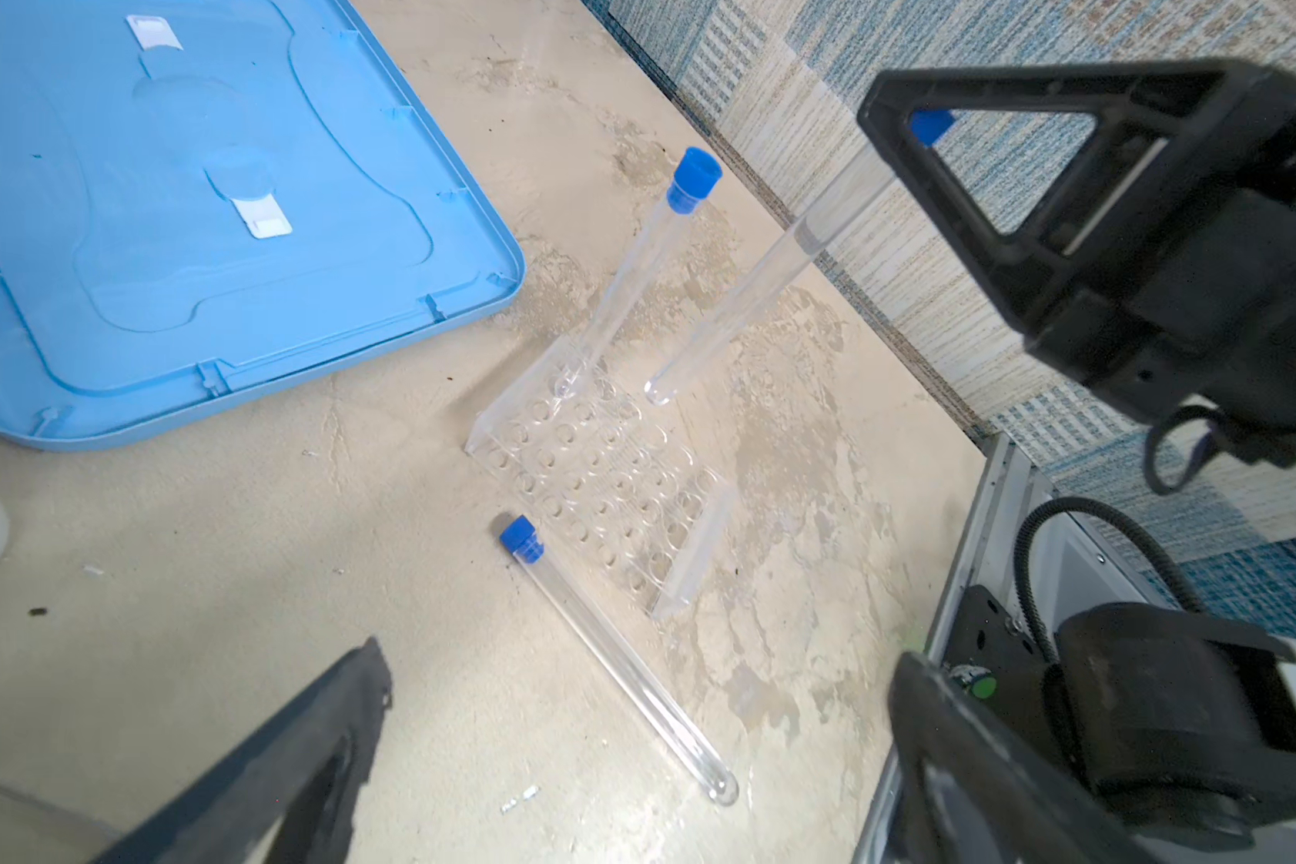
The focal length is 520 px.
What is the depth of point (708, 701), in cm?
26.8
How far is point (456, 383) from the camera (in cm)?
29.2
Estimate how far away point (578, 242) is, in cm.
39.2
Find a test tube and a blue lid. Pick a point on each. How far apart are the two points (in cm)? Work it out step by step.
Test tube: at (602, 637), depth ≈ 25.9 cm
Blue lid: at (212, 214), depth ≈ 26.8 cm
Offset across the image ≈ 28.5 cm
Depth offset = 26.8 - 25.9 = 0.9 cm
Distance = sqrt(offset across the image^2 + depth offset^2) = sqrt(28.5^2 + 0.9^2) = 28.5 cm
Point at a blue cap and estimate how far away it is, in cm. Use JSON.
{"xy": [700, 172], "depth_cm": 19.6}
